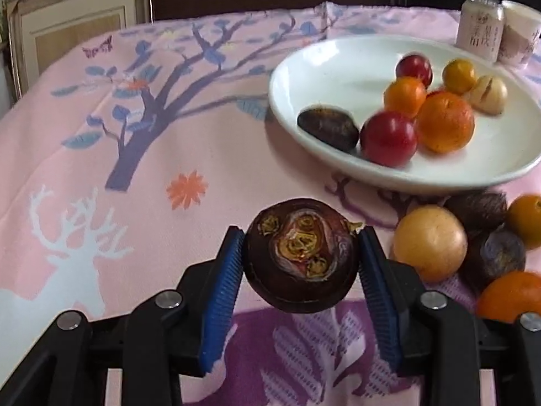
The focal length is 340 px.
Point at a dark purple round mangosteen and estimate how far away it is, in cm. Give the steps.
Location: (302, 263)
Opposite edges: (244, 264), (355, 248)
Size in pixels = sqrt((355 - 244)**2 + (264 - 248)**2) = 112 px
Actual size ~ 3.7 cm
Depth = focal length * actual size / size in pixels = 340 * 3.7 / 112 = 11.2 cm
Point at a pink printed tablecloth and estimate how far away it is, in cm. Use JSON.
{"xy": [95, 175], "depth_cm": 24.7}
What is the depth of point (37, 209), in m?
0.204
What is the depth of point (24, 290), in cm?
15.0
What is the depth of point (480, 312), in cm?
13.6
